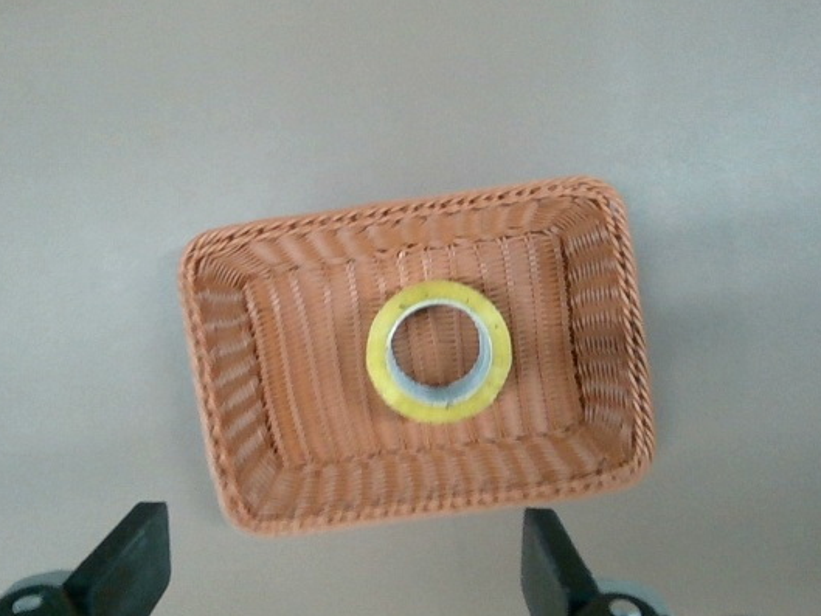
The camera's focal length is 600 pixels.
[request] If the tape and the brown basket seen at <309, 453> were moved into a crowded drawer, which would need the smaller clear patch, the tape or the brown basket seen at <309, 453>?
a. the brown basket
b. the tape
[reply] b
[request] Would a sleeve tailored to the tape be too loose on the brown basket seen at <309, 453>?
a. no
b. yes
[reply] a
